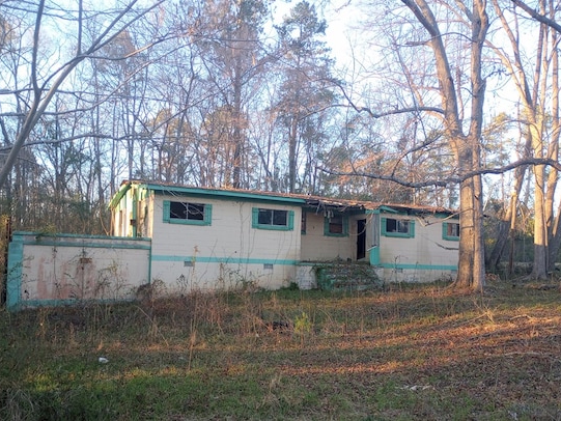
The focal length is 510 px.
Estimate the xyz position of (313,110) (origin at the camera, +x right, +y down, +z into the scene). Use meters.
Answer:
(0.81, -2.44, 12.53)

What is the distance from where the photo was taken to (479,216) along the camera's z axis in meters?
15.9

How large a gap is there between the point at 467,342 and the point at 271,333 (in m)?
3.58

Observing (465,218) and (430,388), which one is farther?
(465,218)

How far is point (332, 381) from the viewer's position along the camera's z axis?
6.82 meters

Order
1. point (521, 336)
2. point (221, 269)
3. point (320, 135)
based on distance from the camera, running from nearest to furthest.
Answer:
point (521, 336)
point (221, 269)
point (320, 135)

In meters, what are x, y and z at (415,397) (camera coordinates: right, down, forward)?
(1.59, 2.21, 6.06)

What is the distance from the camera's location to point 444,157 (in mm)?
12168

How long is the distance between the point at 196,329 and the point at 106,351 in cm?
218

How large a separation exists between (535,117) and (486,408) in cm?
1316

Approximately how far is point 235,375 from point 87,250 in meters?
8.44

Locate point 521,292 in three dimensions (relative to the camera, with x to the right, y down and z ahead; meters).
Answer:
(7.64, 2.62, 16.29)

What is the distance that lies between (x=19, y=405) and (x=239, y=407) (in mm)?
2235

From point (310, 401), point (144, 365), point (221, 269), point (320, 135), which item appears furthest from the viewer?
point (320, 135)

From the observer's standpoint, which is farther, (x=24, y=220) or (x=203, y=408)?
(x=24, y=220)

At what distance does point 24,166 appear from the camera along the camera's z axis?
61.6 feet

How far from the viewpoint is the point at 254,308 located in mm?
12286

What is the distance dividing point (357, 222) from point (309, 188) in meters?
7.61

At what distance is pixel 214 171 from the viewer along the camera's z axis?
1849 cm

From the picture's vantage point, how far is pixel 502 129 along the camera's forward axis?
12618mm

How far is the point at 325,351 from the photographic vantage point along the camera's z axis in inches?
339

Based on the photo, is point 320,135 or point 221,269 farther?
point 320,135

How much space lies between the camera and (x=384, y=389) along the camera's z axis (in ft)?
21.1
